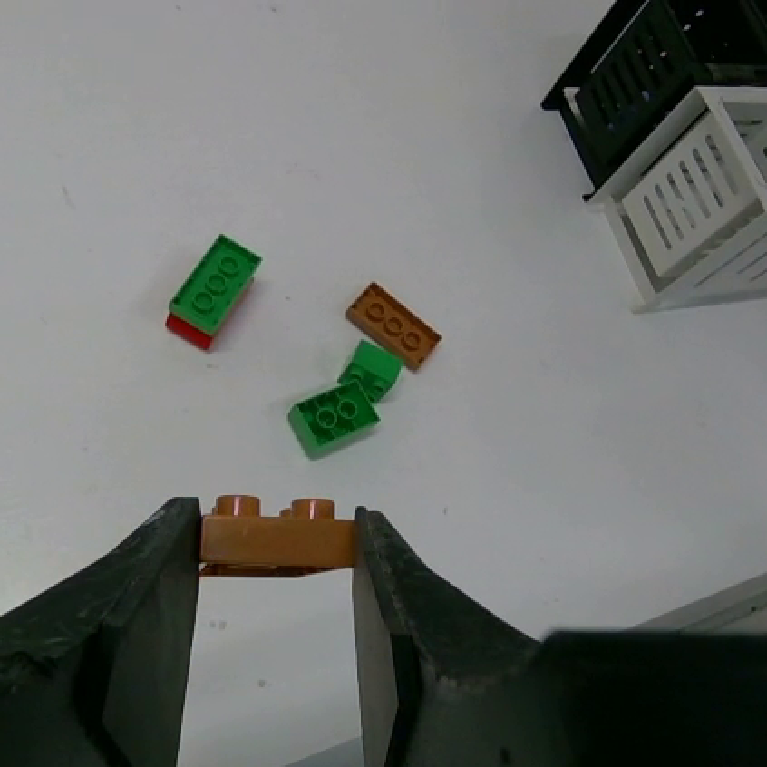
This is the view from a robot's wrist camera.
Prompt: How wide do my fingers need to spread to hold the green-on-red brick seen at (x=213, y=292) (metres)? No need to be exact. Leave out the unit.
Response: 0.03

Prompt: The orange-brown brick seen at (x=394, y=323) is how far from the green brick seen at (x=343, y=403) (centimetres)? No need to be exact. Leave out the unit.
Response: 8

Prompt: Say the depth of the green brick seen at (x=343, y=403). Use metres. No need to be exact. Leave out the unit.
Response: 0.45

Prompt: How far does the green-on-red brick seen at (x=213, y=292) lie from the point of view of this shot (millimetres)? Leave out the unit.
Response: 441

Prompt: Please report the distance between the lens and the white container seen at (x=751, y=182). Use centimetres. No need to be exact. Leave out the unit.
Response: 47

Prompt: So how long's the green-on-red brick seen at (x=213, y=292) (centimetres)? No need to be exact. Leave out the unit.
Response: 7

